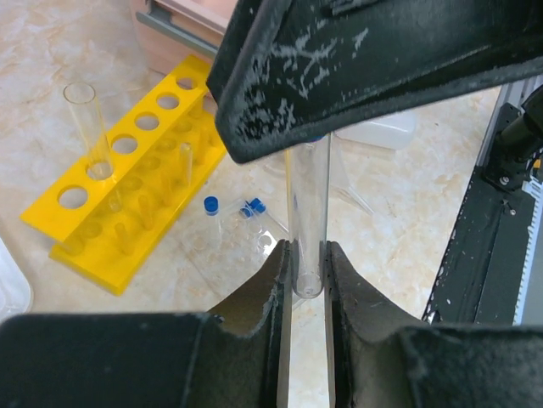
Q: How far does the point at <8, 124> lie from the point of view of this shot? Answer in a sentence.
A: The z-distance from the camera to the point at <8, 124> is 42.5cm.
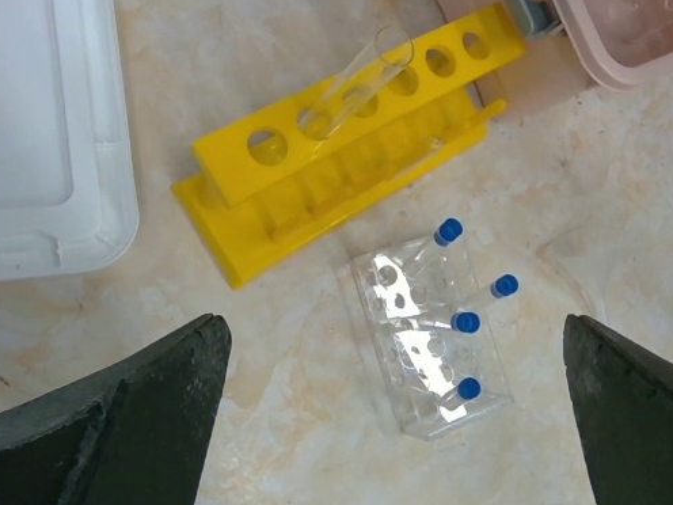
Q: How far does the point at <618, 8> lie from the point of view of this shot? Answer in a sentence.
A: The z-distance from the camera to the point at <618, 8> is 54.4cm.
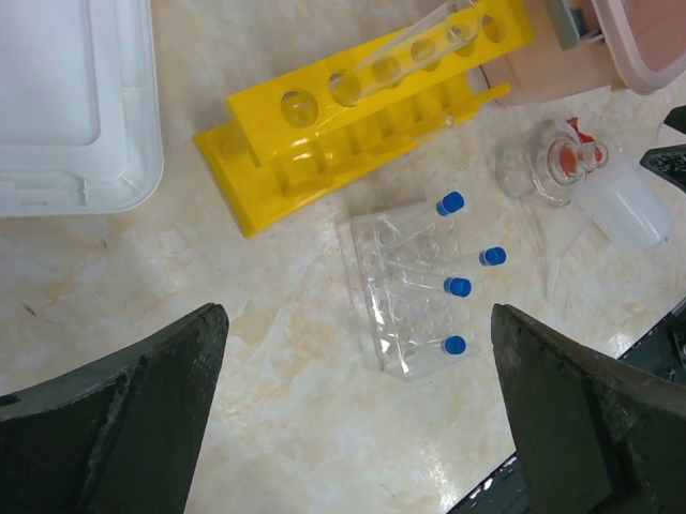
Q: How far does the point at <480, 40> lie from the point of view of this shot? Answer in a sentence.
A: The z-distance from the camera to the point at <480, 40> is 30.7cm.
